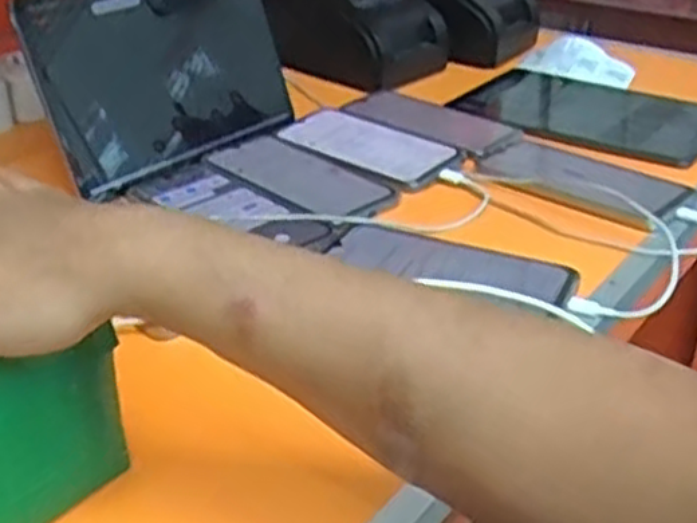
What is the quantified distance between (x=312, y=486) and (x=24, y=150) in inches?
21.16

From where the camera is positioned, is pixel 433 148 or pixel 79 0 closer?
pixel 79 0

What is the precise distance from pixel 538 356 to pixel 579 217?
1.267 feet

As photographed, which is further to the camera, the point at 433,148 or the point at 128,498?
the point at 433,148

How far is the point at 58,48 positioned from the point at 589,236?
1.409 ft

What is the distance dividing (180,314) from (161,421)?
15.9cm

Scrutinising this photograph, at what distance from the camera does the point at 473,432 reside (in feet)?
1.080

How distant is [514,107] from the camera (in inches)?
41.39

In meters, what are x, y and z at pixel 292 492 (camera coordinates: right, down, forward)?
(-0.028, 0.115, 0.453)

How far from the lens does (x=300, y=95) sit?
0.967m

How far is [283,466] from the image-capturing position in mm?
461

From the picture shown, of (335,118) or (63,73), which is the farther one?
(335,118)

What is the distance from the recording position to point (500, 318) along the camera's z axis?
1.098 ft

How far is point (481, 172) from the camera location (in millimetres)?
767

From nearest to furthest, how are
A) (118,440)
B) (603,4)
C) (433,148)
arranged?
(118,440) < (433,148) < (603,4)

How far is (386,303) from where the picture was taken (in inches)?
13.08

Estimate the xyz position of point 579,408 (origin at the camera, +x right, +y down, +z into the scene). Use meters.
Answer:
(0.082, 0.052, 0.321)

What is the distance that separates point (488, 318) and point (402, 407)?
45 mm

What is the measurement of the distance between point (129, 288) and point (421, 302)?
0.108 meters

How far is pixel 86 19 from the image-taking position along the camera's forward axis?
2.336ft

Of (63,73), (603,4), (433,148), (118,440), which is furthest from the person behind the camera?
(603,4)

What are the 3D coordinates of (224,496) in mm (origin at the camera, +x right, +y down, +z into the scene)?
(-62, 117, 453)

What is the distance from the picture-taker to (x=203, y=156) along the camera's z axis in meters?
0.780
